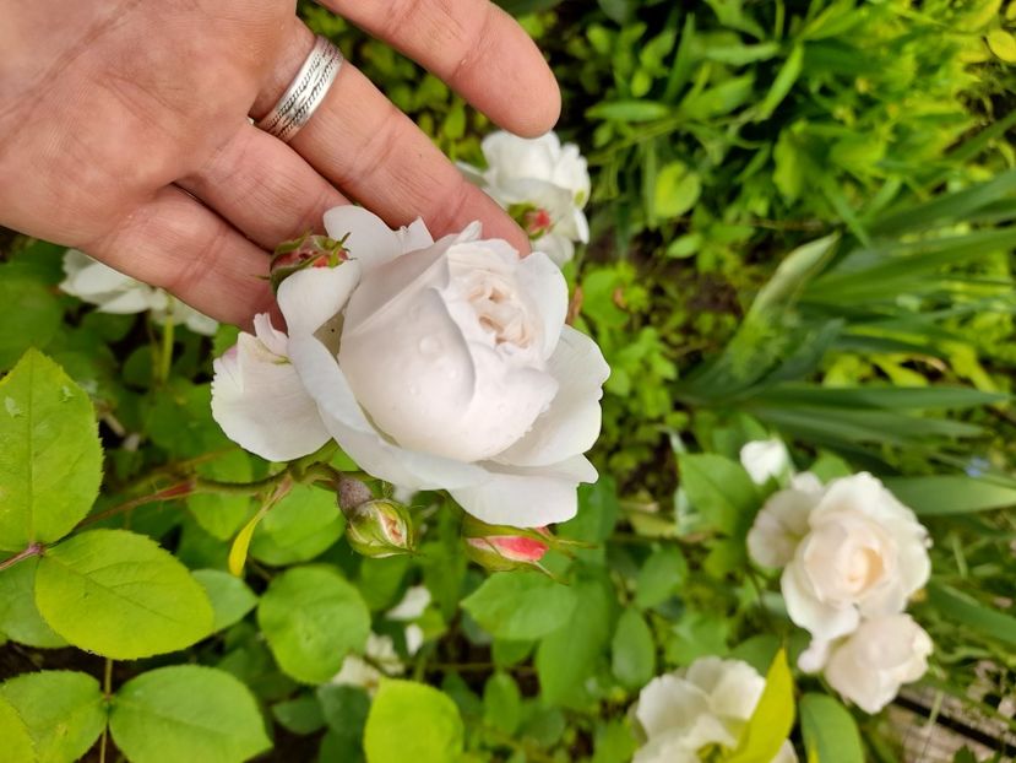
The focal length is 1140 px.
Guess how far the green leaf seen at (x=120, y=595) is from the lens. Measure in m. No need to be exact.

~0.21 metres

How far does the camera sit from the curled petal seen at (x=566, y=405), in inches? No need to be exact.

~8 inches

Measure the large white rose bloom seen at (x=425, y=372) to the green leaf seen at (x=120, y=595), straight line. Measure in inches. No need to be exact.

~3 inches

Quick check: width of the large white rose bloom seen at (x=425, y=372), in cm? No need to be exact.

~6 centimetres

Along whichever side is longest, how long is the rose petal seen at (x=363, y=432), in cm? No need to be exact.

~4 centimetres

